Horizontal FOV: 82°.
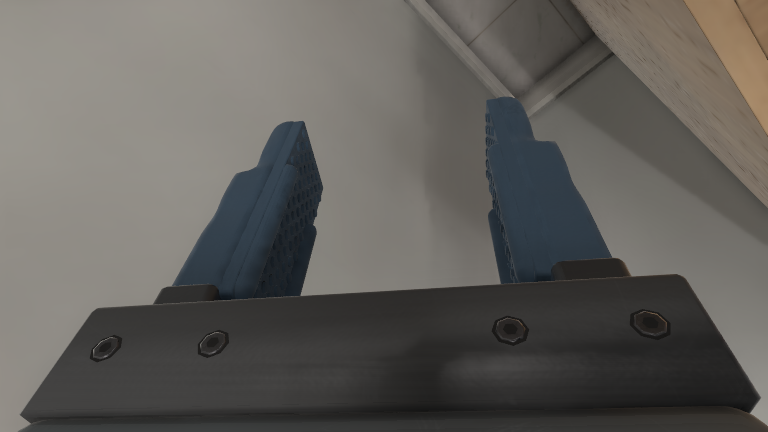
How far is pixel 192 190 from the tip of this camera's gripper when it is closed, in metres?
0.13

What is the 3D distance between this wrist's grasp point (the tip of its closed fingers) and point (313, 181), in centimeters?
3.1

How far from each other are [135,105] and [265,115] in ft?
0.31

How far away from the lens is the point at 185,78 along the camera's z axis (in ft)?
0.92

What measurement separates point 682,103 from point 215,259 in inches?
23.40

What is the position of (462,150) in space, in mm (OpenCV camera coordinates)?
(107, -89, 605)

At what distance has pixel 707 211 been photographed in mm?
575

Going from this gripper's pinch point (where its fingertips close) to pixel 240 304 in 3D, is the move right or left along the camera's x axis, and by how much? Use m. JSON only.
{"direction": "left", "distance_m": 0.028}

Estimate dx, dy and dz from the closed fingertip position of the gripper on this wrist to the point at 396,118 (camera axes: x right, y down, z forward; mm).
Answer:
(9, -86, 347)

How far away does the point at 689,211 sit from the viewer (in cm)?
59.4

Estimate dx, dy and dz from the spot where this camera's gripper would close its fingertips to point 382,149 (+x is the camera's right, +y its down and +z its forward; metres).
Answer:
(-0.006, -0.040, 0.276)

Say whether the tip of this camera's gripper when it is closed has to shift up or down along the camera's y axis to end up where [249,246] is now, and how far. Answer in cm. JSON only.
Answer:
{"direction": "down", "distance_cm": 3.0}

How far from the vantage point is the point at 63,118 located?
205 millimetres

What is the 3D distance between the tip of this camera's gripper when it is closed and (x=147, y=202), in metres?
0.13

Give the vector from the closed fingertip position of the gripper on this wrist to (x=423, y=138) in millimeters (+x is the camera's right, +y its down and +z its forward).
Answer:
(42, -68, 372)

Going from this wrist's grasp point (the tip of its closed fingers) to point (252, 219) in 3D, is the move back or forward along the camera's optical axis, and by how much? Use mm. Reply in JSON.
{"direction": "back", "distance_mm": 44}

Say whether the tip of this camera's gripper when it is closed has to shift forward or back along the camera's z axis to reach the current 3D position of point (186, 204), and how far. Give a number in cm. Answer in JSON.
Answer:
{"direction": "forward", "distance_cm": 7.5}

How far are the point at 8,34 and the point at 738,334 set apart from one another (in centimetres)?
64.4

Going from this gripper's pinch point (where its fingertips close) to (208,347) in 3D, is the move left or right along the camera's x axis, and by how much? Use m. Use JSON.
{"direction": "left", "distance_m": 0.031}

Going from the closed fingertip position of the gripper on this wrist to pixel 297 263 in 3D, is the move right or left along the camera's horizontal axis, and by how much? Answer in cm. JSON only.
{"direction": "left", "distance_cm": 2.9}
